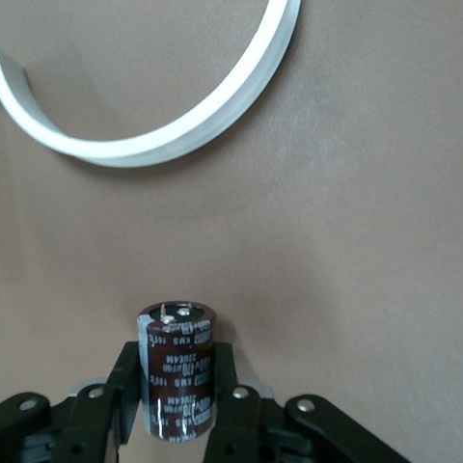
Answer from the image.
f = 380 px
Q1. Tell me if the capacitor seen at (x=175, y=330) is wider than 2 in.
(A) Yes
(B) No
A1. (B) No

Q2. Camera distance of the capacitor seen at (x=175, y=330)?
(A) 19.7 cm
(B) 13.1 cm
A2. (B) 13.1 cm

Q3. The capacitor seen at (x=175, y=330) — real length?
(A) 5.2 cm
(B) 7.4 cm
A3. (A) 5.2 cm

